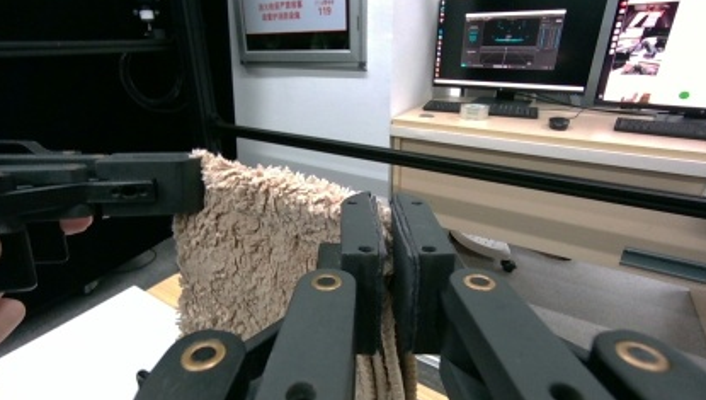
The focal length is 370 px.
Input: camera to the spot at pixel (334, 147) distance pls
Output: 1.22 m.
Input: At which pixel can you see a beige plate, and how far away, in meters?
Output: Beige plate not found.
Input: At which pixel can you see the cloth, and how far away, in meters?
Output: (254, 242), 0.16 m
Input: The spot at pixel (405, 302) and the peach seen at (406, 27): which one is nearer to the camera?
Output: No peach in view.
